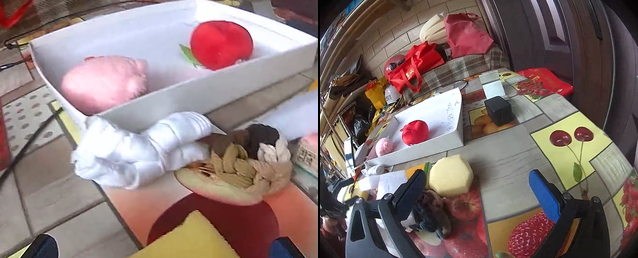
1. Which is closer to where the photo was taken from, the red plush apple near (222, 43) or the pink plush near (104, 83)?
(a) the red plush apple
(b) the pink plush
(b) the pink plush
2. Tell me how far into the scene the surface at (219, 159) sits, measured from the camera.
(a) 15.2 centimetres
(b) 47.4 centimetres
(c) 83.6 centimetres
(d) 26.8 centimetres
(a) 15.2 centimetres
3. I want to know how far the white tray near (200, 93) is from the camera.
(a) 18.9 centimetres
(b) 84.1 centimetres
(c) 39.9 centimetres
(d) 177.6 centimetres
(a) 18.9 centimetres
